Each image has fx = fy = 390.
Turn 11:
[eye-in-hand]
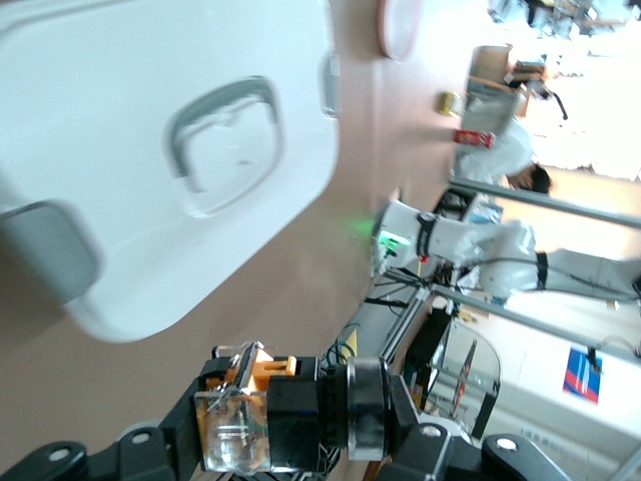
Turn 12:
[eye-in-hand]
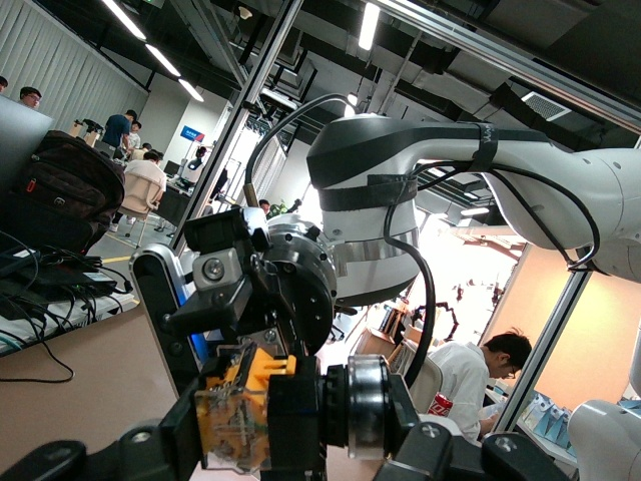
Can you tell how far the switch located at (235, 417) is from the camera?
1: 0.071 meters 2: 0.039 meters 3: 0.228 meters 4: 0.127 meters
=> 4
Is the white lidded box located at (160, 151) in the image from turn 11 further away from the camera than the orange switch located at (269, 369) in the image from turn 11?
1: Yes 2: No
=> 1
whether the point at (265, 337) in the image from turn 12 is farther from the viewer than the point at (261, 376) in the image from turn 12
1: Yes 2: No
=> 1
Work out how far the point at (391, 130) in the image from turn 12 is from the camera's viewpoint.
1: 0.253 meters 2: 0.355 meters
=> 2
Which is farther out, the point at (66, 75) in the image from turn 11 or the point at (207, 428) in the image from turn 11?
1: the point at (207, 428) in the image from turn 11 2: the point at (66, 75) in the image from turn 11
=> 2
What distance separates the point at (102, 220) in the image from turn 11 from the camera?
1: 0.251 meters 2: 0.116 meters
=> 1
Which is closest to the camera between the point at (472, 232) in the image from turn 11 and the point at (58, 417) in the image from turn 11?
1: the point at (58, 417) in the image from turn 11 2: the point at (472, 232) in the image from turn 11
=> 1
